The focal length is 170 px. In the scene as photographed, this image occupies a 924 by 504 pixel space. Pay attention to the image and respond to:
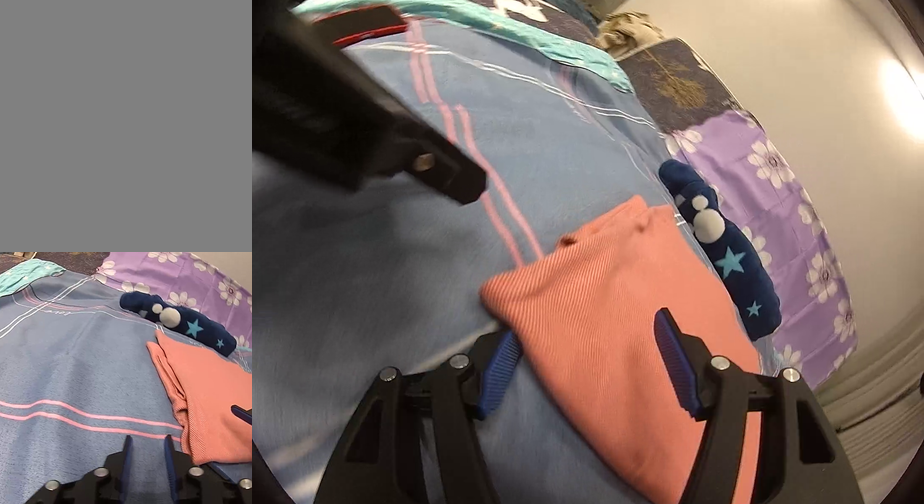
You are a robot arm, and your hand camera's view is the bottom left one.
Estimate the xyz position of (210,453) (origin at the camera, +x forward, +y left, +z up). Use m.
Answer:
(0.147, -0.088, -0.078)

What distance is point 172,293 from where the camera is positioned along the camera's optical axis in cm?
97.5

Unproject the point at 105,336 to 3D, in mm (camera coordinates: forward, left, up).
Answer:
(280, 36, 71)

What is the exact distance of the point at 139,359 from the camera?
250mm

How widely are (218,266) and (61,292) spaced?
1.267 meters

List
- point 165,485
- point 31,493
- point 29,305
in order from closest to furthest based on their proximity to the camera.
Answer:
point 31,493 < point 165,485 < point 29,305

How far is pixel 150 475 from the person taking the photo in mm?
120

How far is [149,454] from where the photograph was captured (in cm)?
13.6

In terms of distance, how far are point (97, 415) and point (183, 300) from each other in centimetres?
108.5

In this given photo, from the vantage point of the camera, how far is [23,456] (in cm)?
10.5

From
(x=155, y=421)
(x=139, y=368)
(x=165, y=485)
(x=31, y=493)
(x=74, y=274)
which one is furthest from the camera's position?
(x=74, y=274)

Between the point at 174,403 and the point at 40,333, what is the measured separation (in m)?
0.245

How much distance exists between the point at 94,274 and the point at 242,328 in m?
1.167

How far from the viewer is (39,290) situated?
396 millimetres

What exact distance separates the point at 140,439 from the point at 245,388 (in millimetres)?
318

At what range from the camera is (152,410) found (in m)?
0.178

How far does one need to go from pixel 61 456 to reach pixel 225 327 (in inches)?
51.88

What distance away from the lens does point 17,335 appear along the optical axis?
0.236 m

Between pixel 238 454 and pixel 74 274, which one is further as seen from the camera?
pixel 74 274

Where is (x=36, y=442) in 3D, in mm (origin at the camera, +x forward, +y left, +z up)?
(116, 75, -49)

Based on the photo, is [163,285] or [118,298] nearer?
[118,298]

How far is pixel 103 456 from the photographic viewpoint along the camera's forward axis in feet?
0.404

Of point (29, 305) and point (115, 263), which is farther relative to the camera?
point (115, 263)
